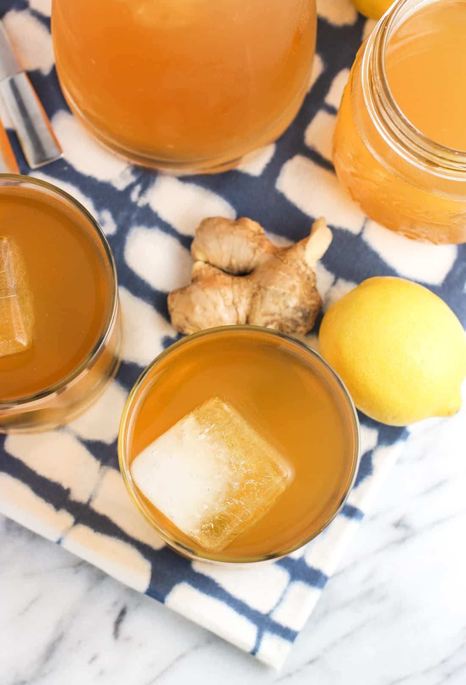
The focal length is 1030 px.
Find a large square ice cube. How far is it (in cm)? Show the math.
Location: (212, 475)
Edge pixels: (134, 461), (286, 487)
Span in the image = sqrt((286 - 134)**2 + (487 - 461)**2) = 154 px
Actual span ~ 5.4 cm
Depth = focal length * actual span / span in the image = 1030 * 5.4 / 154 = 36.1 cm
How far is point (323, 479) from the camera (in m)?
0.360
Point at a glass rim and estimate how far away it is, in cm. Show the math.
Location: (218, 556)
Edge pixels: (124, 480), (356, 416)
Span in the image = sqrt((356 - 124)**2 + (480 - 416)**2) = 241 px
Actual span ~ 8.3 cm
Depth = focal length * actual span / span in the image = 1030 * 8.3 / 241 = 35.5 cm
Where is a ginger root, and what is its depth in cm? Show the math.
Location: (250, 278)
Edge pixels: (169, 294), (313, 270)
Span in the image = sqrt((313 - 169)**2 + (294 - 270)**2) = 146 px
Actual span ~ 5.6 cm
Depth = focal length * actual span / span in the image = 1030 * 5.6 / 146 = 39.5 cm
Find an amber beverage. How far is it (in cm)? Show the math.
Location: (270, 410)
Edge pixels: (164, 353), (340, 505)
Span in the image = sqrt((340 - 164)**2 + (505 - 353)**2) = 233 px
Actual span ~ 8.3 cm
Depth = focal length * actual span / span in the image = 1030 * 8.3 / 233 = 36.7 cm
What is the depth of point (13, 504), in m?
0.390
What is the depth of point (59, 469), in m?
0.393
